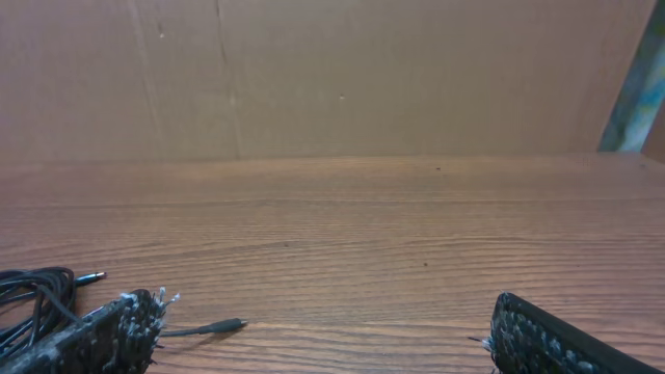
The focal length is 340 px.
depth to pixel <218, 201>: 0.496 metres
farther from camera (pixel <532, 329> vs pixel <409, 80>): pixel <409, 80>
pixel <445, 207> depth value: 0.455 metres
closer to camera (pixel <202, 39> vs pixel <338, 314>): pixel <338, 314>
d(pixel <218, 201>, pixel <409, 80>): 0.363 metres
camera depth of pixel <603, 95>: 0.562 metres
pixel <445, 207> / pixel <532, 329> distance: 0.394 metres
